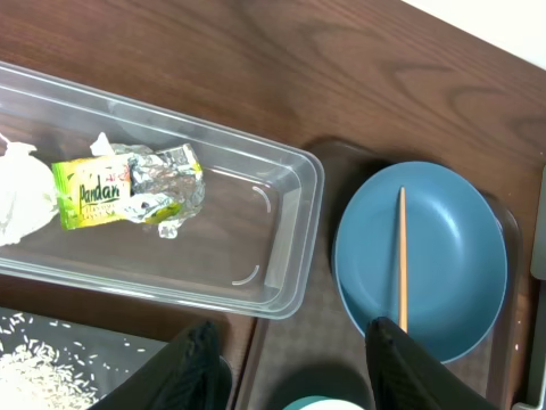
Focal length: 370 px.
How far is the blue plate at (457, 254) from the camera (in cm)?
39.1
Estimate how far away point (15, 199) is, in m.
0.284
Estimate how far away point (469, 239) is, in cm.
41.8
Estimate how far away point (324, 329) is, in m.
0.378
